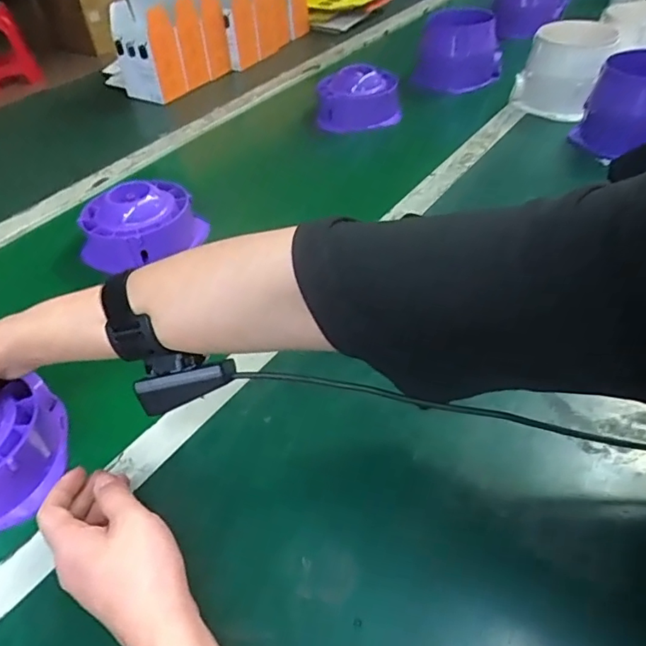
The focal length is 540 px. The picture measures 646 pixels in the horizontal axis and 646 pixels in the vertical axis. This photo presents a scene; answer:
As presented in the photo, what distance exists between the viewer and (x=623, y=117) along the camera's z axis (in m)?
0.704

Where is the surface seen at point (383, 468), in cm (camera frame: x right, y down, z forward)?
(4.6, 10.9, 40.5)

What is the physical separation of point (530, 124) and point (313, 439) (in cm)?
61.7

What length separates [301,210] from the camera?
4.024ft

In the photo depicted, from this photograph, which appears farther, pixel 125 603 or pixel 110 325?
pixel 110 325

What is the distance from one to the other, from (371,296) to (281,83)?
84.5cm

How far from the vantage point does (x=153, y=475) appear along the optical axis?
415mm

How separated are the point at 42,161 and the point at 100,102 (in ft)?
0.631

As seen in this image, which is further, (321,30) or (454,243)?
(321,30)

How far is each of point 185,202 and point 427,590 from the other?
1.615ft

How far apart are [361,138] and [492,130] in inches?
11.26

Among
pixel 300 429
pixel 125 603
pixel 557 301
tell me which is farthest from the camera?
pixel 300 429

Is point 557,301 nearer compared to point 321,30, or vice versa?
point 557,301

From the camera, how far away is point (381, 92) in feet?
2.787

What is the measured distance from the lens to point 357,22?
1205 mm

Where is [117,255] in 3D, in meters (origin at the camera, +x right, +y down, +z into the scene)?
(-0.231, -0.075, 0.608)

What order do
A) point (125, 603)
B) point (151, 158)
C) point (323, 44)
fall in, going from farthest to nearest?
point (323, 44) → point (151, 158) → point (125, 603)

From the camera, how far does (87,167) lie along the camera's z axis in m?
0.909

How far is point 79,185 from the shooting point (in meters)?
0.774

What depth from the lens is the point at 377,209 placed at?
126.2cm

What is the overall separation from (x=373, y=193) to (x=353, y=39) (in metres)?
0.315

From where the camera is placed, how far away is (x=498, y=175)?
724mm

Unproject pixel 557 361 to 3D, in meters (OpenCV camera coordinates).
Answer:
(0.144, 0.024, 0.337)
